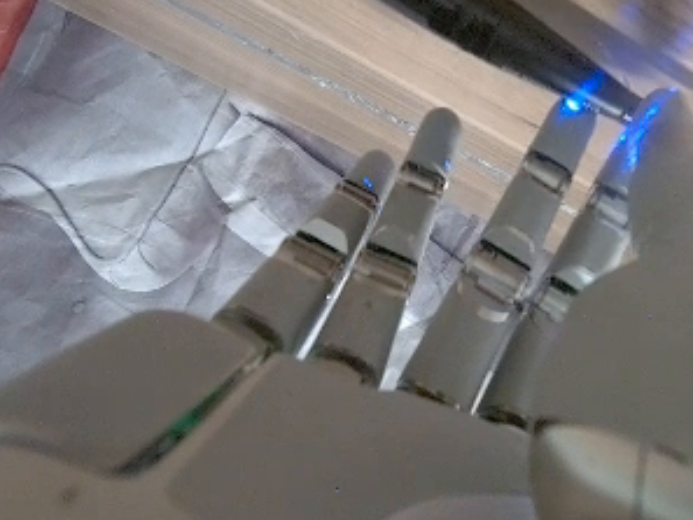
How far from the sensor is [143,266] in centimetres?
60.9

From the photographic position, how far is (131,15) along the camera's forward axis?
1.442ft

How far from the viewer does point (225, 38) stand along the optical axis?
0.363 m

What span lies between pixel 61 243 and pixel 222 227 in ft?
0.499

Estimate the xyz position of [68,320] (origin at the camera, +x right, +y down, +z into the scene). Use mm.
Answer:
(-272, 58, 607)

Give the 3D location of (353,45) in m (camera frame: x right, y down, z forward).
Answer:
(0.006, -0.093, 0.248)

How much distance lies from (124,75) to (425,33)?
0.486 m

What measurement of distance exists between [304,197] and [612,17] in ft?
1.649

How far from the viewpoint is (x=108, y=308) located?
0.607 meters

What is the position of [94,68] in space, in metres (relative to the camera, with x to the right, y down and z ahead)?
(-0.245, -0.180, 0.602)

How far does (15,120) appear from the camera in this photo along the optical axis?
607 millimetres

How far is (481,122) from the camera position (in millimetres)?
259

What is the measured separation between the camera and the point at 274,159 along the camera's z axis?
0.610 metres

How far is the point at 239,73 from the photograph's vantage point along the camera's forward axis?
462 mm

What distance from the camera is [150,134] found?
23.82 inches
